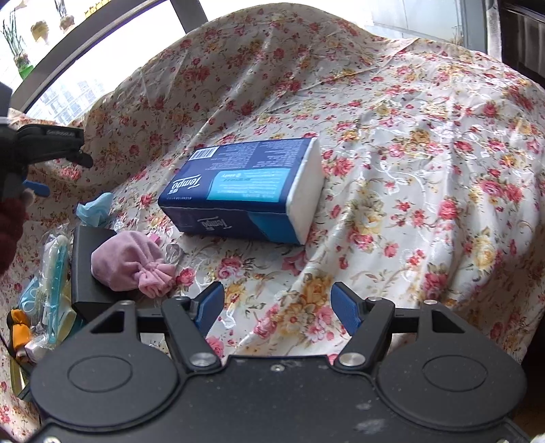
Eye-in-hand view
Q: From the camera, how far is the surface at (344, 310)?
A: Estimated at 10.4cm.
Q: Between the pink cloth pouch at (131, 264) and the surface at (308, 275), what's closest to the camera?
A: The surface at (308, 275) is the nearer one.
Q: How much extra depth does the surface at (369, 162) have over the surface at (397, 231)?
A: Around 5.3cm deeper.
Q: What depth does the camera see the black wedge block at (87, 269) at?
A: The camera is 23.7cm from the black wedge block at (87, 269).
